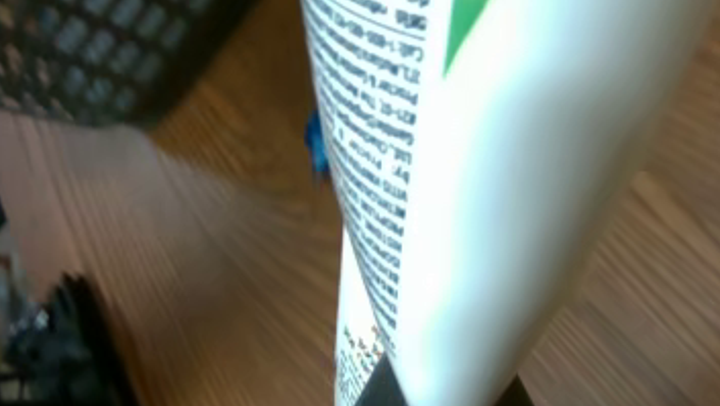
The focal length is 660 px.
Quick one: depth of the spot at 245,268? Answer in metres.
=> 0.510 metres
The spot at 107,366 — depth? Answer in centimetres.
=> 54.7 centimetres
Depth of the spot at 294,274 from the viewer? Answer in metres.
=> 0.480 metres
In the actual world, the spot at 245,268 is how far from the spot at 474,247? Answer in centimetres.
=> 46.4 centimetres
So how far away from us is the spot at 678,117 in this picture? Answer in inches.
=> 13.5 inches
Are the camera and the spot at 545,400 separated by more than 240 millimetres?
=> Yes
